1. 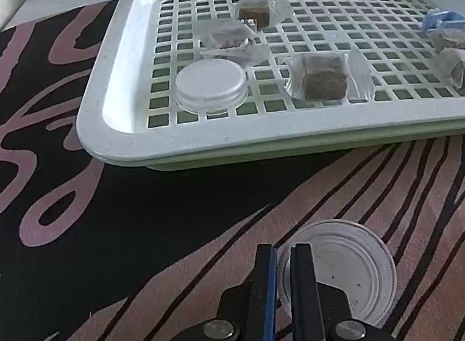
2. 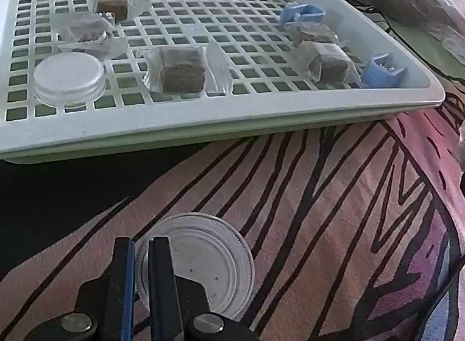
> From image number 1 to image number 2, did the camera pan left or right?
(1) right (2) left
1
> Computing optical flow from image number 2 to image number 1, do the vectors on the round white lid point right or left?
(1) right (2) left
1
